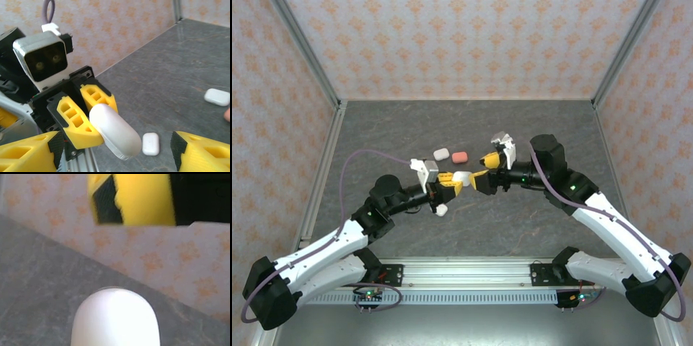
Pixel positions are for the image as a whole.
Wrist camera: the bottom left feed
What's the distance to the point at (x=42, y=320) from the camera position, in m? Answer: 0.521 m.
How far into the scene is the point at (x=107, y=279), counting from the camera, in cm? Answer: It's about 70.0 cm away.
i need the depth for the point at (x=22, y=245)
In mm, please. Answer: Roughly 718 mm from the viewpoint.
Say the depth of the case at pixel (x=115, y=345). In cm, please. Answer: Approximately 6.7 cm.
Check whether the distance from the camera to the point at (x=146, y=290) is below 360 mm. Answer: No.
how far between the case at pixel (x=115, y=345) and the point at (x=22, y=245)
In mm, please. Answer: My estimate is 686 mm.
